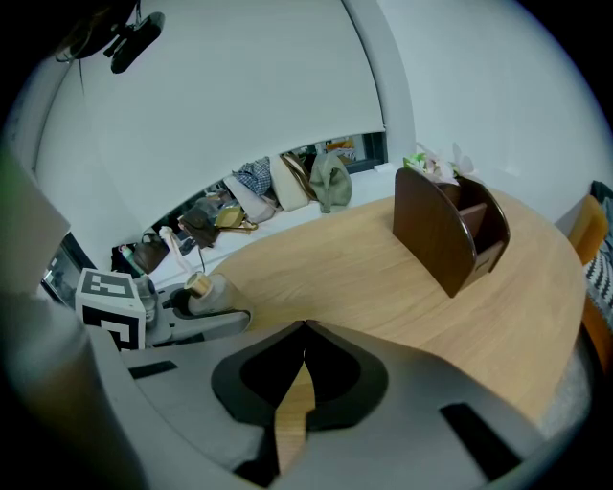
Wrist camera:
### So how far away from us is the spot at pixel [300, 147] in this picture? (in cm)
66.4 cm

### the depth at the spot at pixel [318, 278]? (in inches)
9.1 in

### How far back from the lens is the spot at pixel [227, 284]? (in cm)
17.0 cm

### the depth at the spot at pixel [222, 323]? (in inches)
5.4 in

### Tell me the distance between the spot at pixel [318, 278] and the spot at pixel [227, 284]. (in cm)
13.5 cm

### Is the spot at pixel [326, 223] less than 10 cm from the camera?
no

